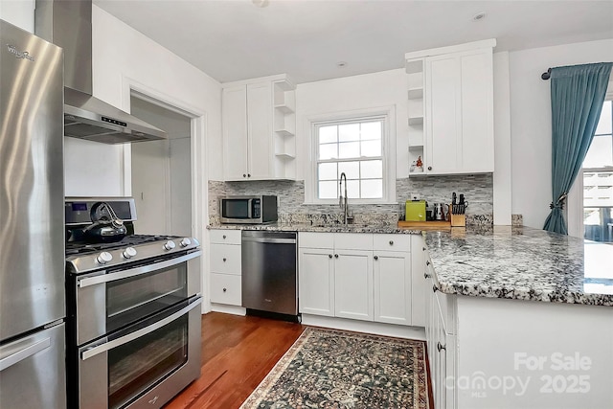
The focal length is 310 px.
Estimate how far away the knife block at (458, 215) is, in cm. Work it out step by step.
Opposite edges: (457, 204), (457, 227)
True span ≈ 21.2 cm
Apparent span = 227 − 204 = 23 px
Depth = focal length × true span ÷ apparent span = 310 × 21.2 ÷ 23 = 285.7 cm
